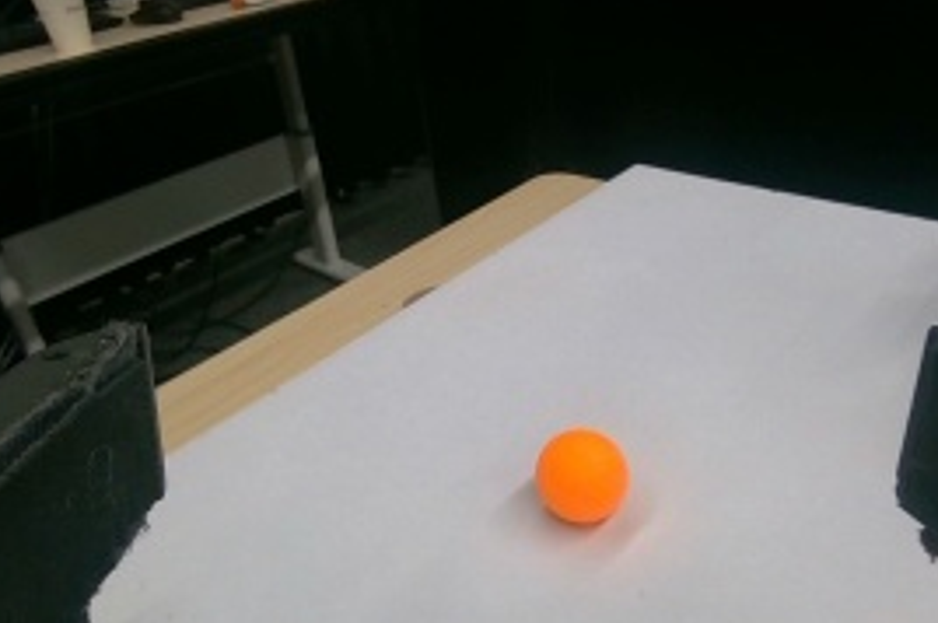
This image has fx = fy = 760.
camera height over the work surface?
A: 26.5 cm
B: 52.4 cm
A: 26.5 cm
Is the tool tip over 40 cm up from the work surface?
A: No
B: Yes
A: No
